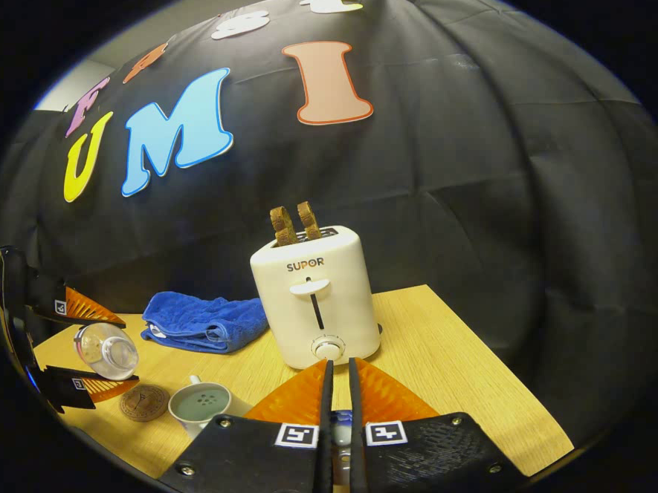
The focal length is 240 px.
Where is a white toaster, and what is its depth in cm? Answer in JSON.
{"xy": [311, 279], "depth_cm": 22.3}
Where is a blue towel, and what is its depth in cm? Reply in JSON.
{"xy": [203, 326], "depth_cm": 34.1}
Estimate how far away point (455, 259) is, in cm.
43.5
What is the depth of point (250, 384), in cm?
22.7
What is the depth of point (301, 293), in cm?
21.8
